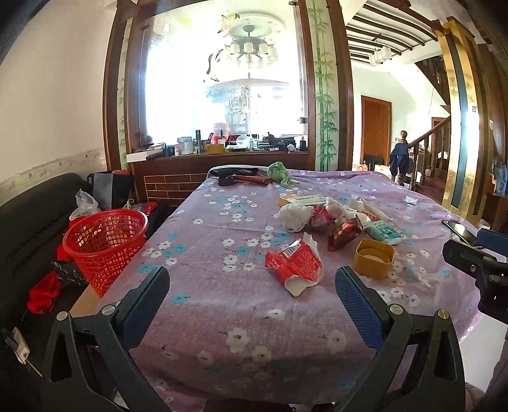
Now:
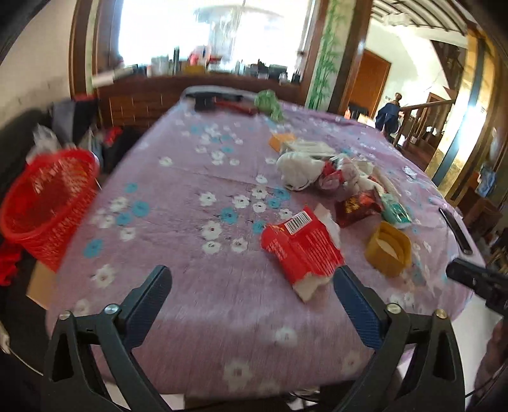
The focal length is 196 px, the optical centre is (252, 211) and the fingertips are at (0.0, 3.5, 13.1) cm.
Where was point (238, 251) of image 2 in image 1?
[248, 269]
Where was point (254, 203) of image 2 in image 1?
[262, 242]
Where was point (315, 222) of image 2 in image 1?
[303, 246]
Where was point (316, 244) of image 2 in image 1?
[305, 261]
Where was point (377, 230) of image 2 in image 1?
[358, 246]
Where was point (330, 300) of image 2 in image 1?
[314, 295]
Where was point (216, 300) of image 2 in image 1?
[229, 295]
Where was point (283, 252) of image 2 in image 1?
[277, 265]
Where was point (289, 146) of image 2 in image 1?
[288, 201]
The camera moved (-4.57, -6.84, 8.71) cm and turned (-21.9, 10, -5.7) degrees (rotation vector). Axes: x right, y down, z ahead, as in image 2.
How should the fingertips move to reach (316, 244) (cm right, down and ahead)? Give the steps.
Match in image 1: (305, 261)
Lens distortion: small
Without the rotation = (305, 261) rotated by (21.9, -10, 5.7) degrees = (267, 188)
Disparity in y = 188 − 244 = -56 px
Pixels from centre = 188 − 211 = -23 px
Depth = (focal length × move down − pixels from centre × move ahead) ÷ disparity = (196 × (-6.84) − (-23) × 8.71) ÷ (-56) = (-1340.64 − (-200.33)) ÷ (-56) = -1140.31 ÷ (-56) = 20.4 cm
Right of the camera ≈ 7.0 cm
Down from the camera ≈ 3.7 cm
Offset = (right, down, depth) − fingertips = (7.0, 3.7, 20.4) − (0.0, 3.5, 13.1) = (7.0, 0.2, 7.3) cm
Would closing now pinch that exact spot? no
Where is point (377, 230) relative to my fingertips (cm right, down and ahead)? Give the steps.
Match in image 1: (358, 246)
Lens distortion: too large to triangulate
Depth ≈ 21.6 cm
Right of the camera ≈ 16.2 cm
Down from the camera ≈ 2.6 cm
Offset = (right, down, depth) − fingertips = (16.2, 2.6, 21.6) − (0.0, 3.5, 13.1) = (16.2, -0.9, 8.5) cm
Would closing now pinch that exact spot? no
